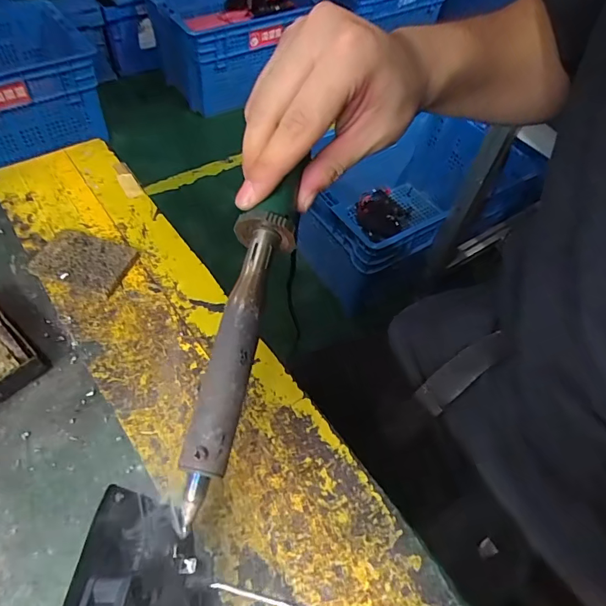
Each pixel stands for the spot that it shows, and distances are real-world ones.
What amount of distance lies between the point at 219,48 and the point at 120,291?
1.414 metres

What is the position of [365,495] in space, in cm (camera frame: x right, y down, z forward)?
(3.2, 9.7, 22.2)

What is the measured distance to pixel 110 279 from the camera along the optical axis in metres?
0.279

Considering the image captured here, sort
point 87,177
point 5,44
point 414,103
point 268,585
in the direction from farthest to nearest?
point 5,44 → point 87,177 → point 414,103 → point 268,585

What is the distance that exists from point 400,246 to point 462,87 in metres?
0.669

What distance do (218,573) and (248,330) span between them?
0.363 feet

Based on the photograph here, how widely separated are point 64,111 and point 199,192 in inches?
17.16

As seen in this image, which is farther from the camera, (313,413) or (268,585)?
(313,413)

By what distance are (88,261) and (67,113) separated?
4.124 feet

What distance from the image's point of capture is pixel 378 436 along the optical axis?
36.9cm

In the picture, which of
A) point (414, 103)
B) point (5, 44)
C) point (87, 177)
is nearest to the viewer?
point (414, 103)

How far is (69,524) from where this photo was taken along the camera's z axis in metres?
0.204

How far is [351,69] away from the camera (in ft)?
0.698

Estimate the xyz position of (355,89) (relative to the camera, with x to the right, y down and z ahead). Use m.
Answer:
(0.026, -0.107, 0.219)

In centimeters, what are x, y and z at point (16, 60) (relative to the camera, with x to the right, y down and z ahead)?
(-92.3, -78.0, 141.2)

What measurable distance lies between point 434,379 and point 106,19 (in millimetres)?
1713

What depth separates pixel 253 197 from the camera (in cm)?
22.7

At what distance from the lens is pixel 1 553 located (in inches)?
7.69

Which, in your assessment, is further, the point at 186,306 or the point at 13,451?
the point at 186,306

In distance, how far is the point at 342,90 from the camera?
216mm

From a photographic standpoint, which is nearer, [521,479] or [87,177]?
[521,479]

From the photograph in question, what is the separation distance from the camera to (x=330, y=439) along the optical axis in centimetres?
23.7

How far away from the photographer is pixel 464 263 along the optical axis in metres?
1.151
